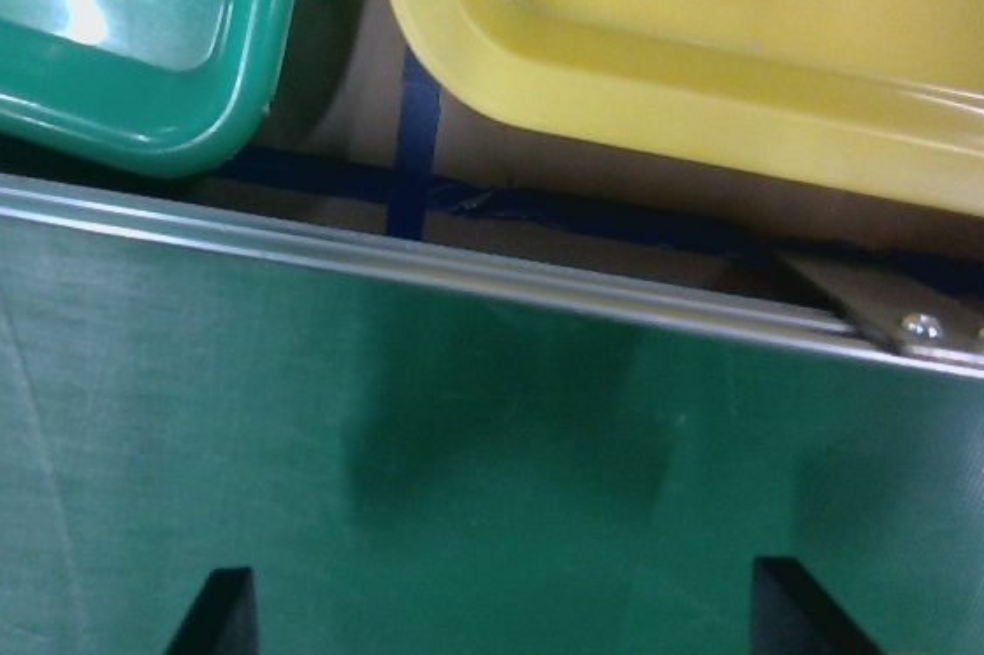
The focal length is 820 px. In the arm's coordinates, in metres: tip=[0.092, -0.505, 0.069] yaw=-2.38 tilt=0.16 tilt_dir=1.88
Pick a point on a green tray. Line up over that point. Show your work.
Green tray: at (92, 13)
Where the gripper would land: (497, 569)
Error right in the picture ~ -0.100 m
Error up in the picture ~ 0.113 m
Picture right, in the arm's axes = (cos(yaw), sin(yaw)) = (cos(-2.38), sin(-2.38)) = (-0.724, -0.690)
Picture up, in the arm's axes = (-sin(yaw), cos(yaw)) = (0.690, -0.724)
Move = error right * picture right + error up * picture up = -0.100 * (-0.724, -0.690) + 0.113 * (0.690, -0.724) = (0.150, -0.013) m
Target = tip + move = (0.092, -0.505) + (0.150, -0.013) = (0.242, -0.518) m
Distance to move = sqrt(0.150**2 + (-0.013)**2) = 0.151 m
Already lined up (within 0.02 m)? 0.151 >= 0.02, so no
